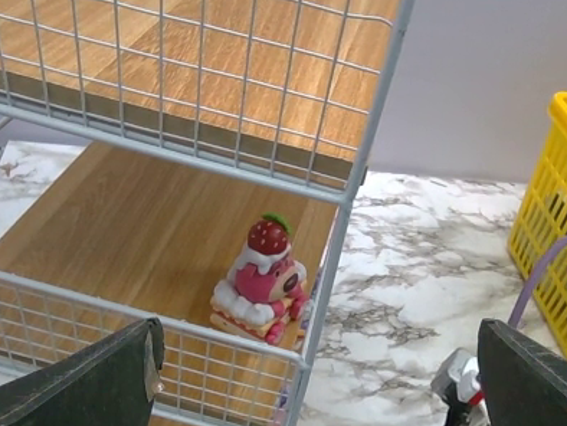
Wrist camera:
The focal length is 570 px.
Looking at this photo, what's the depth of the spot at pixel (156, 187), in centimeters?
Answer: 41
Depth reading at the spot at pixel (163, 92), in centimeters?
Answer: 18
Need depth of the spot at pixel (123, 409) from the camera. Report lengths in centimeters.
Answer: 13
